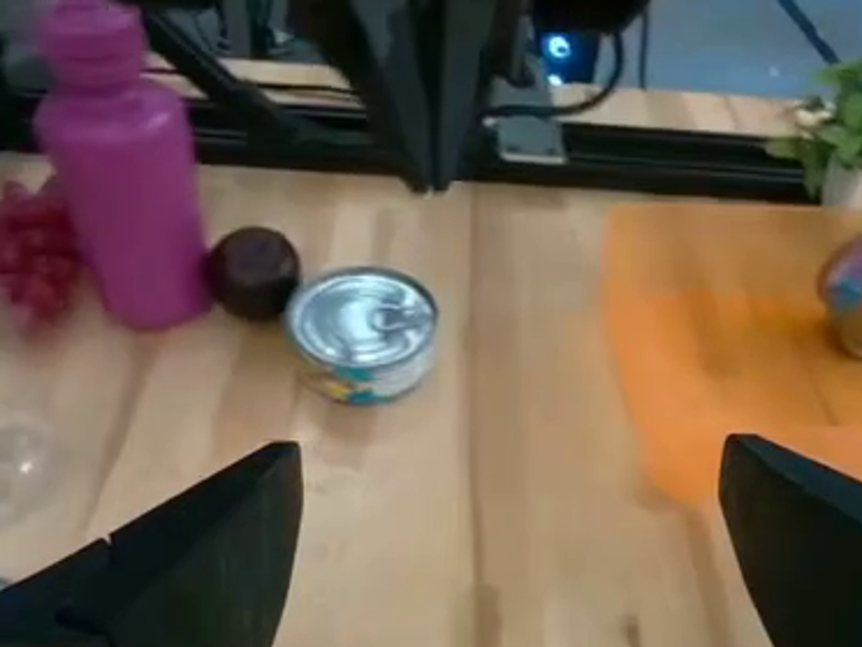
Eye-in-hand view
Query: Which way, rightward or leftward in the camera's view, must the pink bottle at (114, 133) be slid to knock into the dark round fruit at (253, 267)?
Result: Rightward.
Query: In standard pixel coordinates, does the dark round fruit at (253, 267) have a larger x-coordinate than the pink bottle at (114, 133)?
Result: Yes.
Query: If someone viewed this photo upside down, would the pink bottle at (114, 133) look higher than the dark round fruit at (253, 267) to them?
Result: No.
